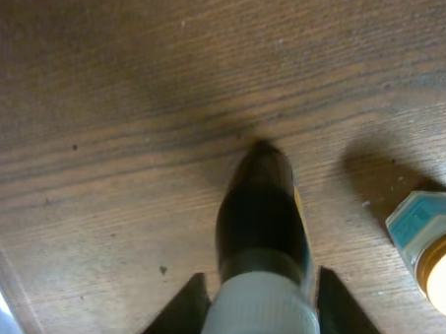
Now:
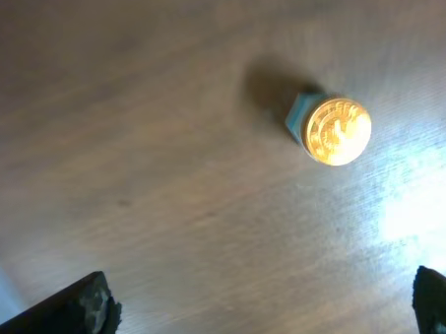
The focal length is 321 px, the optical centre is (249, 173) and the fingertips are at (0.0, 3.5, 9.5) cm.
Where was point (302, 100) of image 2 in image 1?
[418, 201]
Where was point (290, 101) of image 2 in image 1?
[399, 198]
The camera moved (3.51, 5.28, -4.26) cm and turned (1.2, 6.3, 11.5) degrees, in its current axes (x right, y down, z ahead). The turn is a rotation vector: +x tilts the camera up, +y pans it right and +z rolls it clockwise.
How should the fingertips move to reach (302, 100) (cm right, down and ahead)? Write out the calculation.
Match in image 1: (418, 201)
Lens distortion: small
With the camera's turn undone = (418, 201) rotated by (-1.2, -6.3, -11.5) degrees = (378, 177)
Disparity in y = 177 - 100 = 77 px
Pixels from centre = 177 - 173 = 4 px
Depth = (focal length * move down - pixels from centre * move ahead) / disparity = (321 * 5.28 - 4 * (-4.26)) / 77 = (1694.88 - (-17.04)) / 77 = 1711.92 / 77 = 22.2 cm
Right of the camera = (x - centre x) * depth / focal length = (302 - 249) * 22.2 / 321 = 3.7 cm
Down from the camera = (y - centre y) * depth / focal length = (100 - 173) * 22.2 / 321 = -5.0 cm
From the fingertips = (right, down, depth) - fingertips = (3.7, -5.0, 22.2) - (0.0, 3.5, 9.5) = (3.7, -8.5, 12.7) cm
Between the fingers? no
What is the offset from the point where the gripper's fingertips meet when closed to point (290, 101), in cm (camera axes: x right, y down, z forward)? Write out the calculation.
Match in image 1: (399, 198)
Lens distortion: small
With the camera's turn undone = (399, 198) rotated by (-1.2, -6.3, -11.5) degrees = (361, 178)
Disparity in y = 178 - 101 = 77 px
Pixels from centre = 178 - 173 = 5 px
Depth = (focal length * move down - pixels from centre * move ahead) / disparity = (321 * 5.28 - 5 * (-4.26)) / 77 = (1694.88 - (-21.3)) / 77 = 1716.18 / 77 = 22.3 cm
Right of the camera = (x - centre x) * depth / focal length = (290 - 249) * 22.3 / 321 = 2.8 cm
Down from the camera = (y - centre y) * depth / focal length = (101 - 173) * 22.3 / 321 = -5.0 cm
From the fingertips = (right, down, depth) - fingertips = (2.8, -5.0, 22.3) - (0.0, 3.5, 9.5) = (2.8, -8.5, 12.8) cm
Between the fingers? no
